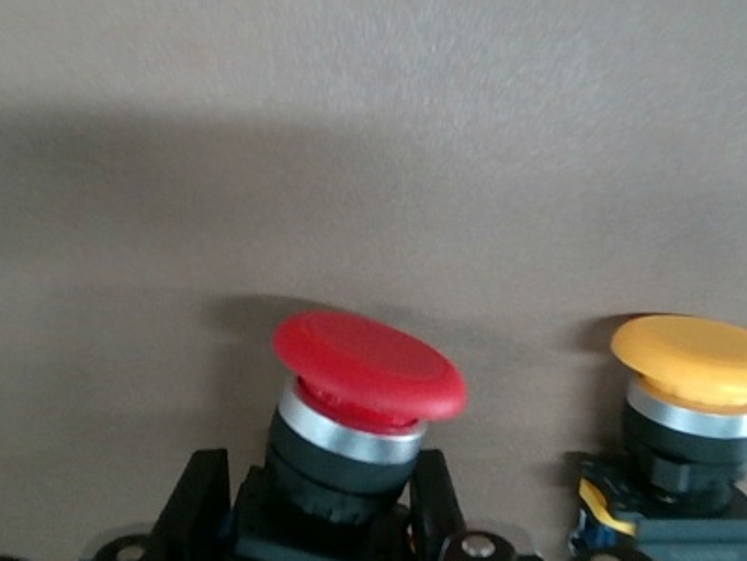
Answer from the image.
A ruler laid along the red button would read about 4 centimetres.
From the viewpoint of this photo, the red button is 13 centimetres away.
